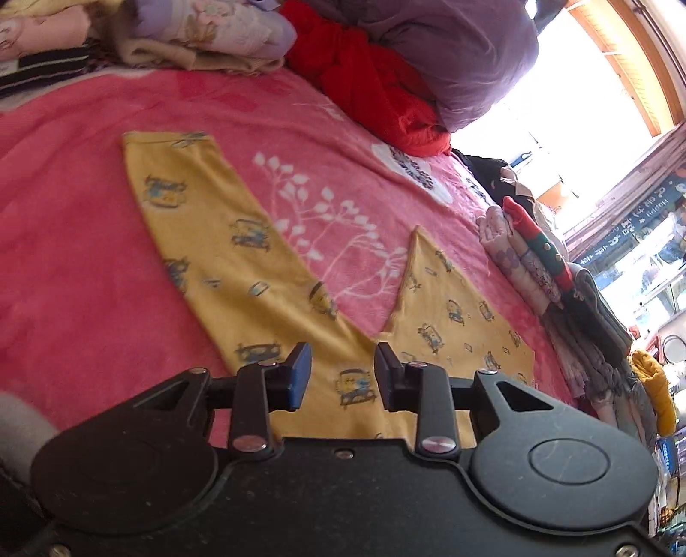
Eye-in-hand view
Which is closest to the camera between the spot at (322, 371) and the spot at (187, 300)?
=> The spot at (187, 300)
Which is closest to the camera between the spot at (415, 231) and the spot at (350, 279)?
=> The spot at (350, 279)
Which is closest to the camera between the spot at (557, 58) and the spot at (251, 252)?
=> The spot at (251, 252)
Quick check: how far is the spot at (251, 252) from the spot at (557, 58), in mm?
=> Roughly 3620 millimetres
